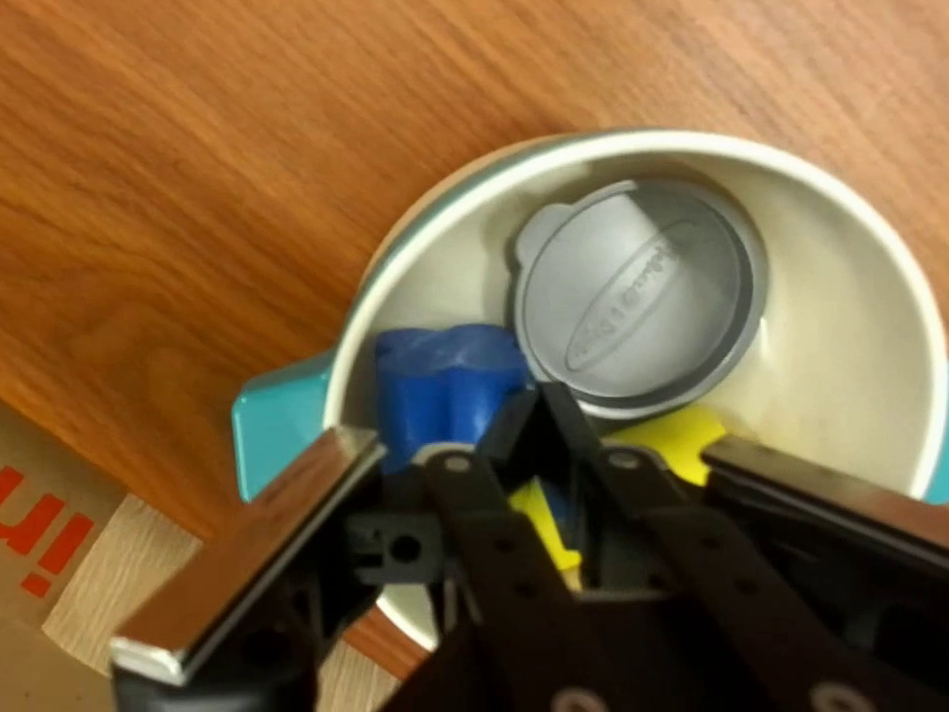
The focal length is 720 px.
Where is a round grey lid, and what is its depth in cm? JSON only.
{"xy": [643, 268], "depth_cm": 18.9}
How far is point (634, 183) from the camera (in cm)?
17.9
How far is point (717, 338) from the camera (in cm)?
19.5
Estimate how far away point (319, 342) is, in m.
0.204
